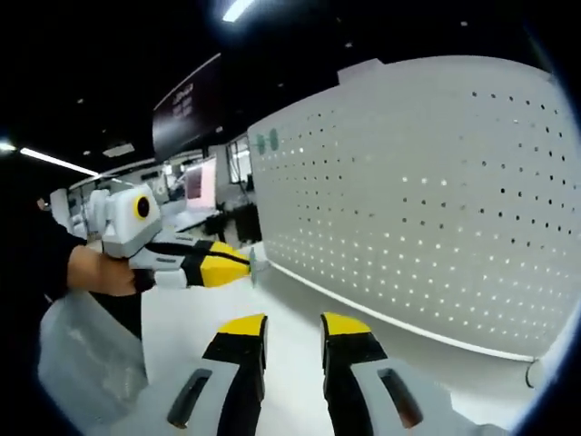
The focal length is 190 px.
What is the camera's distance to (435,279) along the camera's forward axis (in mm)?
194

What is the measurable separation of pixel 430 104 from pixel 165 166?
606.5 cm

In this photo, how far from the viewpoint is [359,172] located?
0.250 metres

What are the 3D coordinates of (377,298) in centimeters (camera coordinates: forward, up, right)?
(27.8, -12.2, 13.7)

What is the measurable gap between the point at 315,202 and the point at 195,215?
2.163 feet

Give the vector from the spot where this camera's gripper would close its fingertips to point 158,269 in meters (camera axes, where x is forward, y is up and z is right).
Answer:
(0.018, 0.012, -0.139)

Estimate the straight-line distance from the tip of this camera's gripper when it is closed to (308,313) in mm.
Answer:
225

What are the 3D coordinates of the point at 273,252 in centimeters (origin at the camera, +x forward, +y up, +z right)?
(49.8, -7.6, -5.1)

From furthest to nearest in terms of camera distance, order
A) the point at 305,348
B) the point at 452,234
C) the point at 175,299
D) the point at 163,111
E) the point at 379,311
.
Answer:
the point at 163,111
the point at 175,299
the point at 379,311
the point at 305,348
the point at 452,234

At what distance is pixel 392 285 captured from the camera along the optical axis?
0.250 m

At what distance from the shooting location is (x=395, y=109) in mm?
178

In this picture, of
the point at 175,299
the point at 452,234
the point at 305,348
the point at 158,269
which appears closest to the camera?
the point at 158,269

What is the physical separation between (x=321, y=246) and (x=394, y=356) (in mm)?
230

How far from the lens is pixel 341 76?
2242mm

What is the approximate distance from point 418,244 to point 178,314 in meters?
0.457

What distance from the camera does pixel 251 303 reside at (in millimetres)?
367

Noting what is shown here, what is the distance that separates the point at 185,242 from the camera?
19.2 cm

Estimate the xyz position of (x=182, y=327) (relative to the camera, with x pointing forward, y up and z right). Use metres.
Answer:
(0.291, -0.203, -0.219)

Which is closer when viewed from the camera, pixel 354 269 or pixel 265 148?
pixel 354 269

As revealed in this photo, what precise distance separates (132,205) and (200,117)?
62.0cm

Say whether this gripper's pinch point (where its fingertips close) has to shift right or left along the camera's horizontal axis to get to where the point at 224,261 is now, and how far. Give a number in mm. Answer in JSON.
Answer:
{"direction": "left", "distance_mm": 78}

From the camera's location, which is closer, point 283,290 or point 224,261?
point 224,261

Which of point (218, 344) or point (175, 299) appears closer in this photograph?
point (218, 344)

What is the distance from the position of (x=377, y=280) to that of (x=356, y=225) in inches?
3.64

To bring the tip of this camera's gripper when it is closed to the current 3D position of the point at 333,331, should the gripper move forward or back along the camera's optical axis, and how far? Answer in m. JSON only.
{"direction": "back", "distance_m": 0.048}

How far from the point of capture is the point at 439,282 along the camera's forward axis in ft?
0.621

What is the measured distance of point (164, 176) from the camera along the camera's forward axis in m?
4.573
